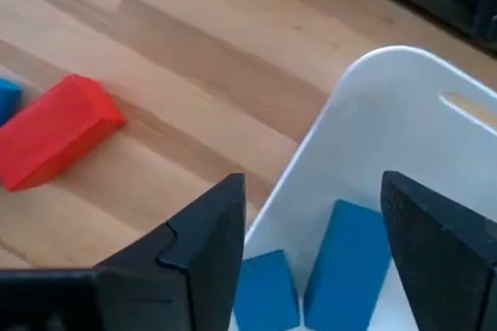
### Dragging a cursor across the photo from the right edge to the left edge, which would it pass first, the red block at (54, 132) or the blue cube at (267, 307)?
the blue cube

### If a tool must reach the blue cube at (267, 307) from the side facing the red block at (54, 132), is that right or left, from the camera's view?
left

